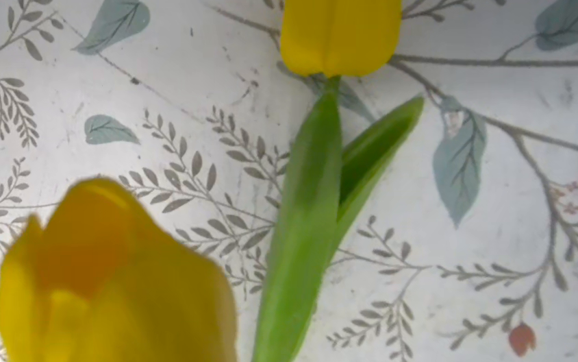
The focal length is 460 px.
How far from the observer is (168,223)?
17.1cm

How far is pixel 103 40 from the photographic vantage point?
161 mm

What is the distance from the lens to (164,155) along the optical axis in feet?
0.550

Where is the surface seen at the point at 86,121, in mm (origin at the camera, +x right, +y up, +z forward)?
(-77, 22, 164)

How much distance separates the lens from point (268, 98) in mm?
168

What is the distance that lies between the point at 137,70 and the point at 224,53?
32 millimetres

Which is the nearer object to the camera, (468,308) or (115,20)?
(115,20)

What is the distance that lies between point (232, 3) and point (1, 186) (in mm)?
112

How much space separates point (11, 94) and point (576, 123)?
19.1 cm

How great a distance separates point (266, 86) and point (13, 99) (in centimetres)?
9.8

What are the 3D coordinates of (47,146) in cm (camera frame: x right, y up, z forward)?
(-9.4, 1.3, 16.3)

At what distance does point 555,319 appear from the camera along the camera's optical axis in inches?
7.32

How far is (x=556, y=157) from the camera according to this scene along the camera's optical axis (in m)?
0.178

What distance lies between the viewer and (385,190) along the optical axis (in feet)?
0.578

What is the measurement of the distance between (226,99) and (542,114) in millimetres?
97

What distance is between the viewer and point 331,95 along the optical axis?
0.147 metres

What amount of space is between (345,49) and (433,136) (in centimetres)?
5.3

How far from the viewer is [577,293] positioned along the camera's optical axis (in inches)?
7.27

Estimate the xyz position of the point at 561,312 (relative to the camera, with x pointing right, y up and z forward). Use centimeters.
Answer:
(8.3, -4.0, 18.5)

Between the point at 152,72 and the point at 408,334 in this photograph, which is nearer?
the point at 152,72
